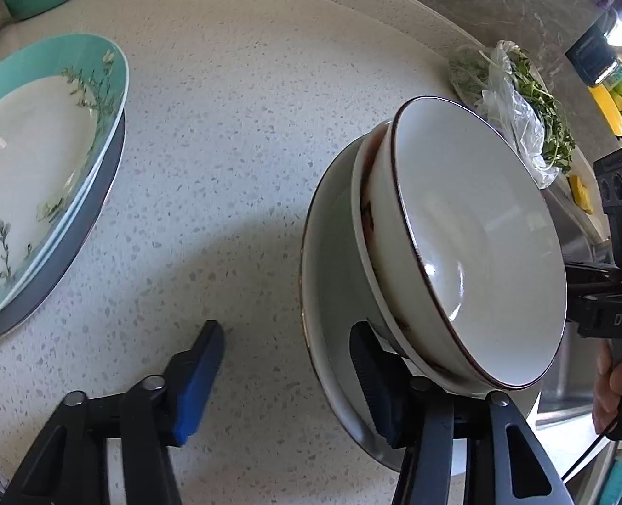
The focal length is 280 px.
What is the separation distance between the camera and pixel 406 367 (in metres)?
0.081

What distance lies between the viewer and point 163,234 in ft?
0.386

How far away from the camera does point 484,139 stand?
11.2 centimetres

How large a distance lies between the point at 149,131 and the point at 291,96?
93mm

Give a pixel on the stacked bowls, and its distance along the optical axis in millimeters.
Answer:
(470, 237), 135 millimeters

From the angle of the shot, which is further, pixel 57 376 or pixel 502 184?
pixel 502 184

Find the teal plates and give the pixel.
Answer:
(18, 191)

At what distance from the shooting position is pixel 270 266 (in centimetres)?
13.1

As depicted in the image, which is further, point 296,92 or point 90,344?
point 296,92

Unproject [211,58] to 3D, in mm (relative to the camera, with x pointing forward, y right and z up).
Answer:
(160, -67, 139)

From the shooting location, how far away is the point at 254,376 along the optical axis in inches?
4.47

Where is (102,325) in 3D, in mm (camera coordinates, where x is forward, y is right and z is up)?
(96, -89, -31)

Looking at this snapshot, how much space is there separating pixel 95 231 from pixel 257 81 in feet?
0.444

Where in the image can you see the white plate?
[322,311]

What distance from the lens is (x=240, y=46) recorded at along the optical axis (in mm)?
172

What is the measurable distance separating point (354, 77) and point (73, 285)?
240 mm

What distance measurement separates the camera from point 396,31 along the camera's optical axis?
11.57 inches

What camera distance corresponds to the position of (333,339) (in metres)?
0.093

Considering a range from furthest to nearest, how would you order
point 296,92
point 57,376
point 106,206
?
point 296,92 → point 106,206 → point 57,376

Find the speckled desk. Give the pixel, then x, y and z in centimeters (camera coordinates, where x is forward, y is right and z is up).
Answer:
(225, 154), at (14.2, -4.5, 5.3)
